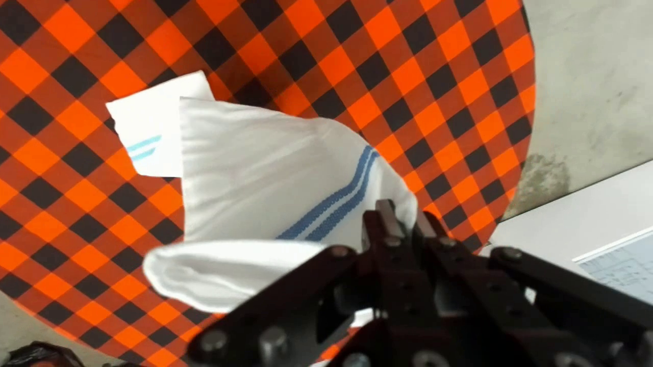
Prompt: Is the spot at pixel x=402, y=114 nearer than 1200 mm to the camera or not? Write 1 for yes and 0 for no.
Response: 1

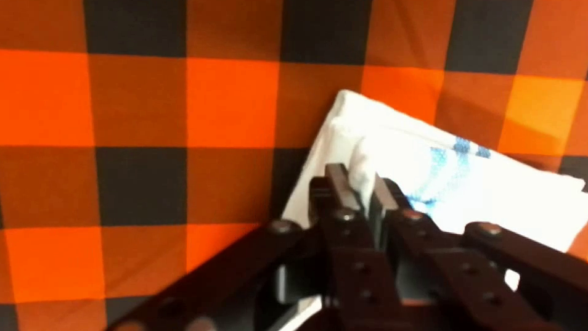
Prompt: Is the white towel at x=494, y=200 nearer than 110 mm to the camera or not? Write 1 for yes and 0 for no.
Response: 0

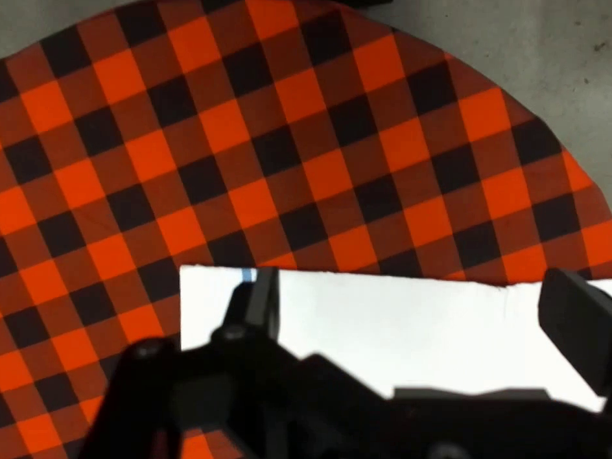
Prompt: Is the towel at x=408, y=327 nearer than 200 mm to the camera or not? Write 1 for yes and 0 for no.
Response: 0

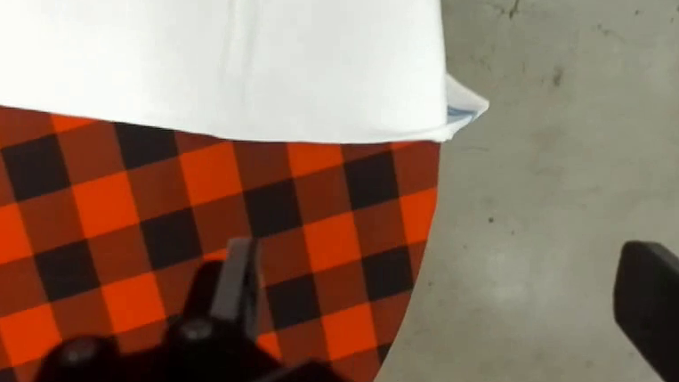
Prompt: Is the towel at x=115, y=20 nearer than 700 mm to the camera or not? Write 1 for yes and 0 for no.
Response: 1

